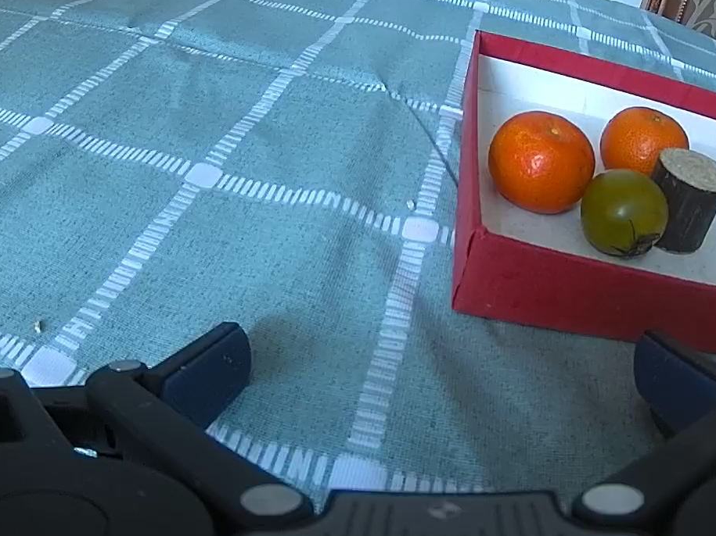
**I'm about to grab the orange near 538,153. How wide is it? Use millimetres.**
42 mm.

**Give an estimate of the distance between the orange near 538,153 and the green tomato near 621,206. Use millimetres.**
39 mm.

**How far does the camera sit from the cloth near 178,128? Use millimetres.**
239 mm.

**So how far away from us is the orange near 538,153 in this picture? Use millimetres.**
227 mm.

